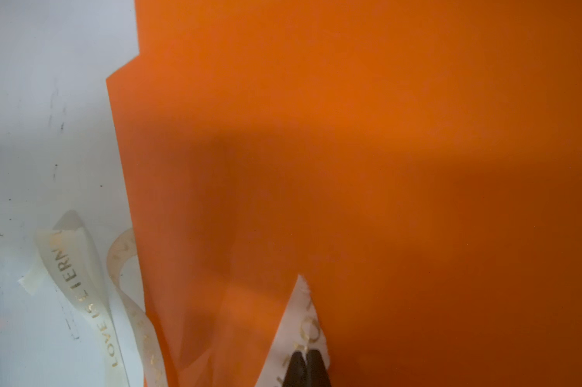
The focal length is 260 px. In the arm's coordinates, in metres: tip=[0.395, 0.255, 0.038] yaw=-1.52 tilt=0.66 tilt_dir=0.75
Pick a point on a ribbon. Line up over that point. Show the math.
Ribbon: pixel (300, 324)
Going straight down, the gripper lands at: (317, 348)
Offset right in the picture: about -0.009 m
Offset up in the picture: about 0.007 m
Picture right, in the arm's axes = (cos(yaw), sin(yaw)) = (cos(-1.52), sin(-1.52)) = (0.051, -0.999)
Picture up, in the arm's axes = (-sin(yaw), cos(yaw)) = (0.999, 0.051)
Move = offset right * picture right + offset up * picture up = -0.009 * (0.051, -0.999) + 0.007 * (0.999, 0.051) = (0.007, 0.009) m
New position = tip + move = (0.395, 0.255) + (0.007, 0.009) = (0.402, 0.264) m
Length of the move = sqrt(0.007^2 + 0.009^2) = 0.011 m
Lined up before the move (within 0.02 m)? 0.011 < 0.02, so yes
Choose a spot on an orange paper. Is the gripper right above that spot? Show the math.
Orange paper: pixel (449, 151)
Going straight down, the gripper lands at: (317, 348)
Offset right in the picture: about 0.047 m
Offset up in the picture: about 0.069 m
Picture right, in the arm's axes = (cos(yaw), sin(yaw)) = (cos(-1.52), sin(-1.52)) = (0.051, -0.999)
Picture up, in the arm's axes = (-sin(yaw), cos(yaw)) = (0.999, 0.051)
Move = offset right * picture right + offset up * picture up = 0.047 * (0.051, -0.999) + 0.069 * (0.999, 0.051) = (0.071, -0.043) m
New position = tip + move = (0.395, 0.255) + (0.071, -0.043) = (0.466, 0.212) m
Length of the move = sqrt(0.071^2 + (-0.043)^2) = 0.083 m
Lined up (within 0.02 m)? 0.083 >= 0.02, so no
